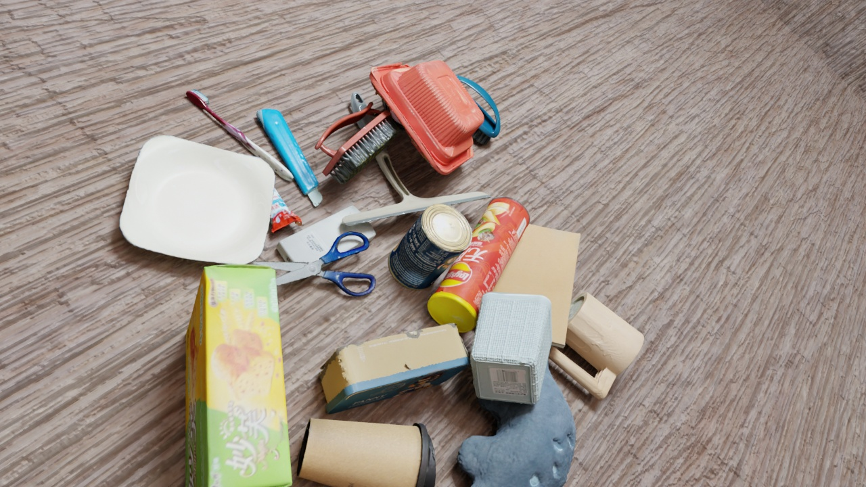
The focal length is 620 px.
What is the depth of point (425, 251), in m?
0.800
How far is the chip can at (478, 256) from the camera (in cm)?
88.4
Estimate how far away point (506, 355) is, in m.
0.724
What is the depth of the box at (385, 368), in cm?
73.2
